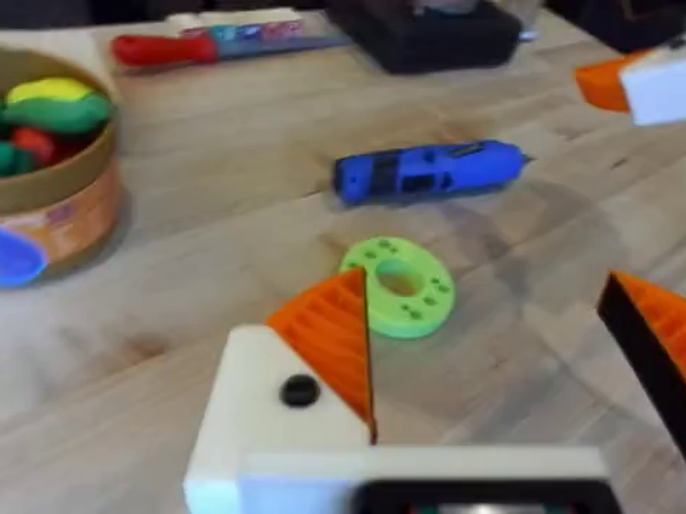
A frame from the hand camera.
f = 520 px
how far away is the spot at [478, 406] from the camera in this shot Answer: Depth: 35.7 centimetres.
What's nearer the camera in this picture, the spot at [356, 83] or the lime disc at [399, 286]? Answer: The lime disc at [399, 286], I think.
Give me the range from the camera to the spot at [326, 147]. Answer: 52.0 centimetres.
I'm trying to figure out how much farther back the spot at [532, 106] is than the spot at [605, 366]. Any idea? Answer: Roughly 28.2 centimetres.
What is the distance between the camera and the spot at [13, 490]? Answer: 26.6 centimetres or so.
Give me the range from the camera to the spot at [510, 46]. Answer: It's 70.1 centimetres away.
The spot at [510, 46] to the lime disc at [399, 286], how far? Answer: Around 46.3 centimetres.
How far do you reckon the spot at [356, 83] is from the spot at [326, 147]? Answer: About 14.8 centimetres, straight-line.
